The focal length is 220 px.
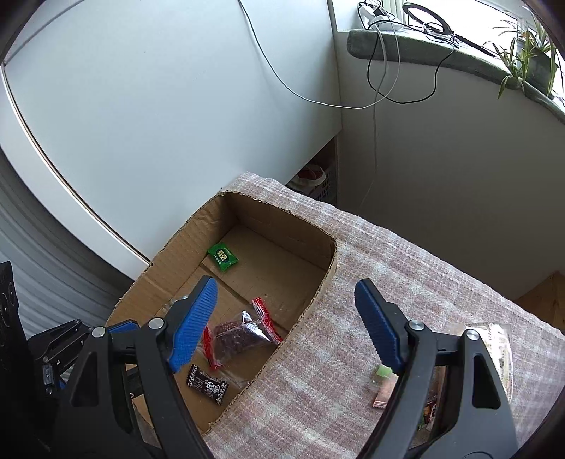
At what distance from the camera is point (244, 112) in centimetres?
33.4

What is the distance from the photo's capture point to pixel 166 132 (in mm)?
245

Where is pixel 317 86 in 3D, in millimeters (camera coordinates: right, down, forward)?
(81, -325, 441)

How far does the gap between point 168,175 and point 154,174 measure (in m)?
0.023

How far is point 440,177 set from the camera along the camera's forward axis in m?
0.470

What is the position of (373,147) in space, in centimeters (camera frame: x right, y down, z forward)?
(26.0, -21.9, 56.9)

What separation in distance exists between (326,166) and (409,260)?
1.794 feet

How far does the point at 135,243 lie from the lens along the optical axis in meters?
0.271

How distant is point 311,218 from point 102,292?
1.584ft

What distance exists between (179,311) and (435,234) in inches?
30.10

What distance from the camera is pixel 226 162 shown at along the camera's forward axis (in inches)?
14.00

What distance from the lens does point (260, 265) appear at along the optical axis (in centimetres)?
25.4

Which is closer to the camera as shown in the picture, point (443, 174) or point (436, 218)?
point (443, 174)

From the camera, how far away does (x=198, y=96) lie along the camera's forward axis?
25.6cm

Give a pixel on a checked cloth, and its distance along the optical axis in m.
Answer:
(391, 273), 0.218 m

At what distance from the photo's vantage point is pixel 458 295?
17.9cm

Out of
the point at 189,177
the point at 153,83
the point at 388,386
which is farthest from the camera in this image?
the point at 189,177

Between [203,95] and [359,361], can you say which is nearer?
[359,361]
